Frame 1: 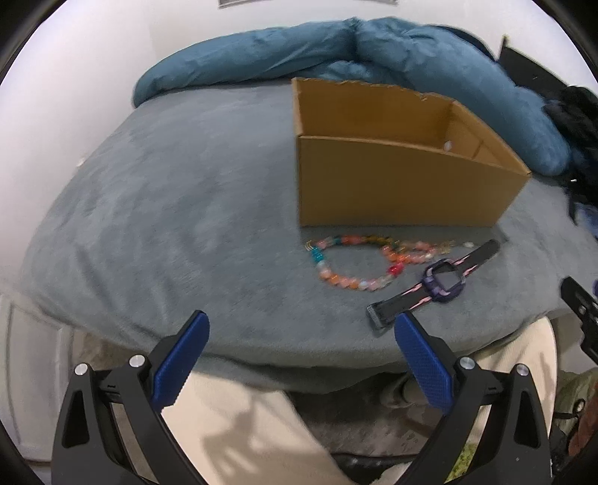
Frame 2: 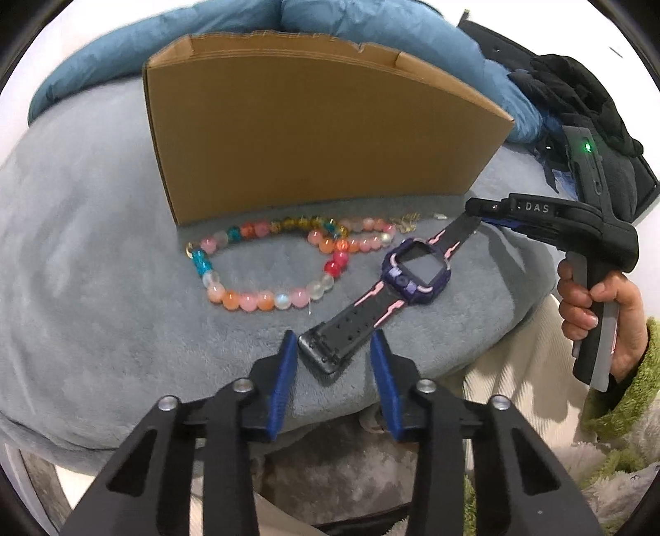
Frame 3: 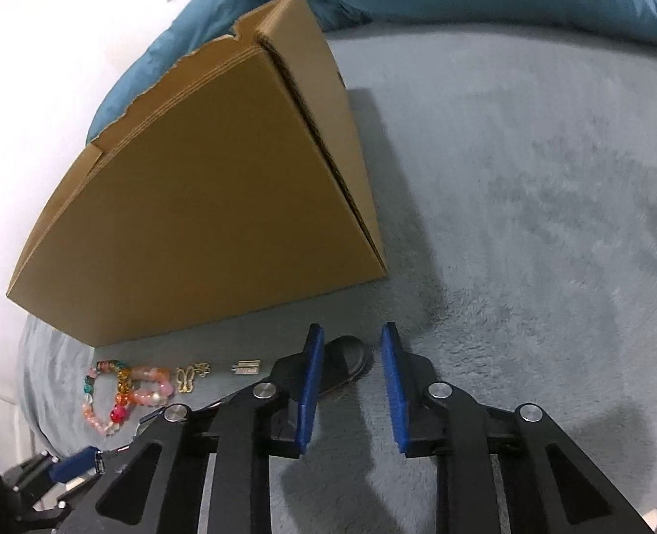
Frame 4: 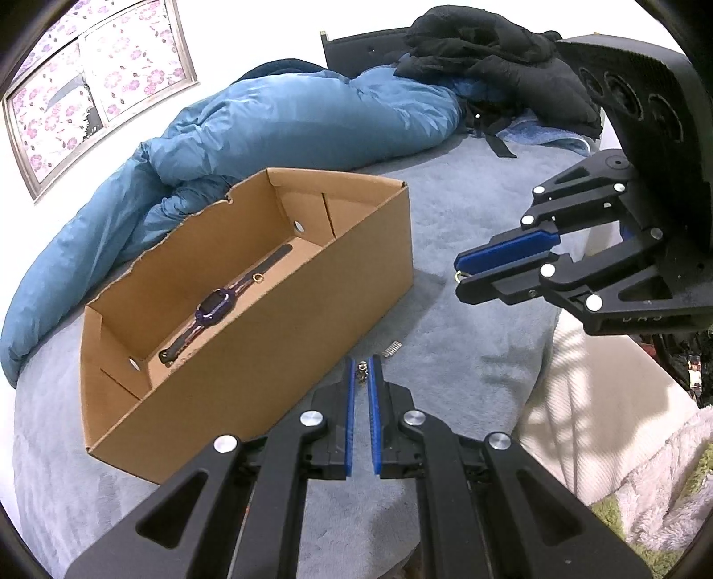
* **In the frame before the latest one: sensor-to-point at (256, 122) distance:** 0.072 metres.
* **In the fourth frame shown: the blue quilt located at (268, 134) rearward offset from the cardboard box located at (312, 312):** 0.232 metres.
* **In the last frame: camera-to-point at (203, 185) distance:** 0.539 metres.
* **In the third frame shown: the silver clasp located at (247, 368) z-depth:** 0.156 metres.
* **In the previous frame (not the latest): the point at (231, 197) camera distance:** 0.094 metres.
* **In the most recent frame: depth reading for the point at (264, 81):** 0.415 metres.
